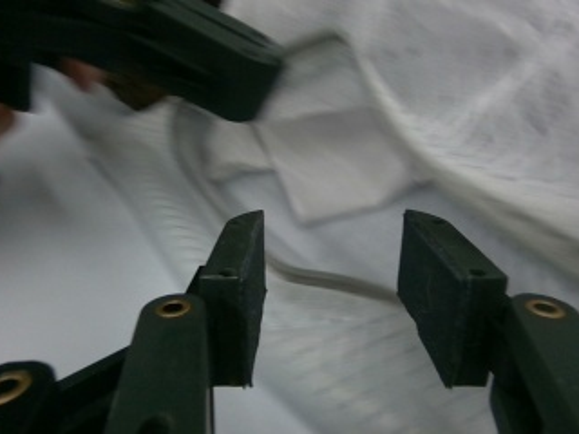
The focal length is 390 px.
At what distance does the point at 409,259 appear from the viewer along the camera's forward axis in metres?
0.093

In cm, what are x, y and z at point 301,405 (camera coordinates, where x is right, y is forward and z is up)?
(0.3, 11.2, -5.4)

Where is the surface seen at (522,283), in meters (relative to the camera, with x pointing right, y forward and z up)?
(0.079, 0.130, -0.022)

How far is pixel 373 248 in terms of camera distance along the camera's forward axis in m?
0.145

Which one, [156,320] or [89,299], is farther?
[89,299]

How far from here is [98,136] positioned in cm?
21.9

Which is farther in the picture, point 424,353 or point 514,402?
point 424,353

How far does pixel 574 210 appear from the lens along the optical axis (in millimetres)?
142

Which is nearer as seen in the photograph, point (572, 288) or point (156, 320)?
point (156, 320)

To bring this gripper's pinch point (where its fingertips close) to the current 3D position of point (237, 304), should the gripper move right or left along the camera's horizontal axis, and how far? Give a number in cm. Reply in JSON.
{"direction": "left", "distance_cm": 2.1}

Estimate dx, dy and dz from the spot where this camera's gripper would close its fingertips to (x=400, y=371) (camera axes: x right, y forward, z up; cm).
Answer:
(2.1, 0.3, -3.9)

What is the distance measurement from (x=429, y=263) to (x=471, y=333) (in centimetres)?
1.7

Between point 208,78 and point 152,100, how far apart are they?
12.4 centimetres

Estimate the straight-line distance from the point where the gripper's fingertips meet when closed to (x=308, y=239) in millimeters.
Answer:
40

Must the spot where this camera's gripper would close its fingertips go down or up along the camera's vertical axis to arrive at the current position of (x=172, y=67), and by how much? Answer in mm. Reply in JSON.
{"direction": "up", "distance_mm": 52}

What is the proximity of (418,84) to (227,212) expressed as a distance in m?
0.127

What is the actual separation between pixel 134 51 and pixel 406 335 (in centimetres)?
12.2

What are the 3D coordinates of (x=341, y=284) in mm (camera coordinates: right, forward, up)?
(18, 137, -24)

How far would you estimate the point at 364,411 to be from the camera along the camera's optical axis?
109 mm

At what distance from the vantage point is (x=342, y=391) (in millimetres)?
113

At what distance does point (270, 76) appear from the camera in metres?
0.113

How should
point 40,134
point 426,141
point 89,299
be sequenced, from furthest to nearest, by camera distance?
point 40,134
point 426,141
point 89,299

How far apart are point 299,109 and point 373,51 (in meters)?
0.069

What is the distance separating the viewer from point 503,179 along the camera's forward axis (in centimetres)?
15.7

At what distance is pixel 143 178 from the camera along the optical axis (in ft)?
0.621

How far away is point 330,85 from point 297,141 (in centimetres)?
5.1

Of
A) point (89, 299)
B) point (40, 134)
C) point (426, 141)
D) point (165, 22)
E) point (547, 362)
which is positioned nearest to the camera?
point (547, 362)
